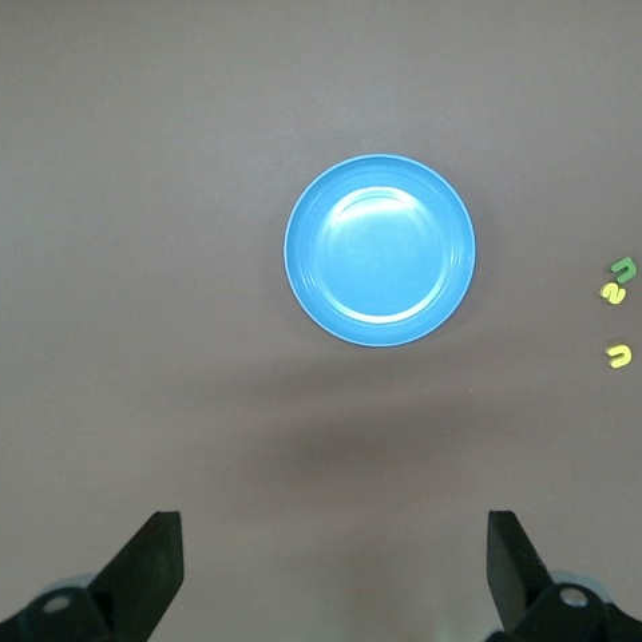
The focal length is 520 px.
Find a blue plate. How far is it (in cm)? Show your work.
Location: (379, 237)
Opposite edges: (379, 155), (379, 345)
Size in pixels = 345 - 155 = 190 px
True size ≈ 19.7 cm
Distance from the camera = focal length × true size / size in pixels = 520 × 19.7 / 190 = 53.9 cm
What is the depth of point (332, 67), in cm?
52.7
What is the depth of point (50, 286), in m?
0.559
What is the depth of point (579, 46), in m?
0.527
